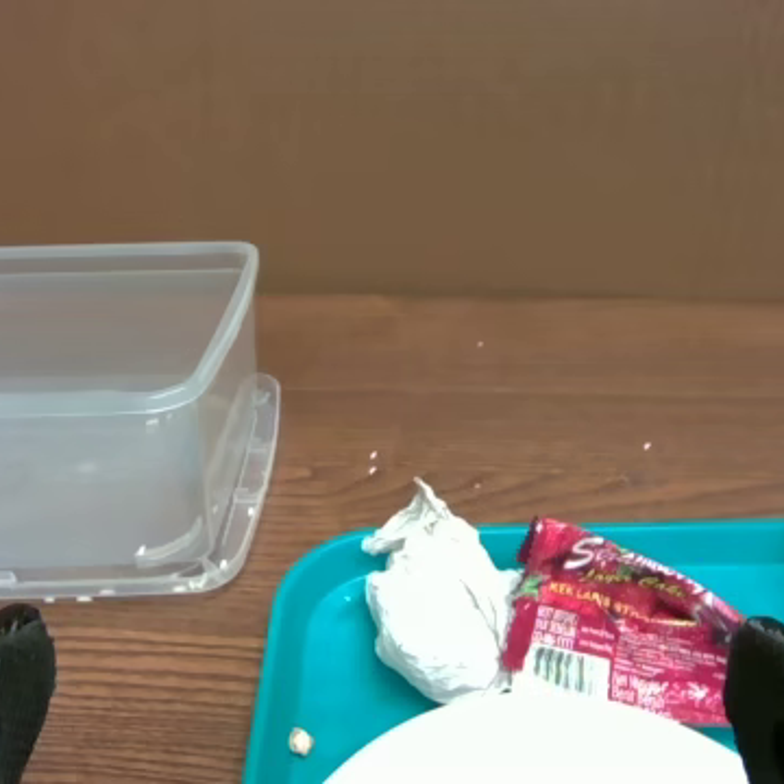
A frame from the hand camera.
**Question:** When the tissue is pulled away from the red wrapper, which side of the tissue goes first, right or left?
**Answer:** Left

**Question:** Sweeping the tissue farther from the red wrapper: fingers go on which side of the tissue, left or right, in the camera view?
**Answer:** Right

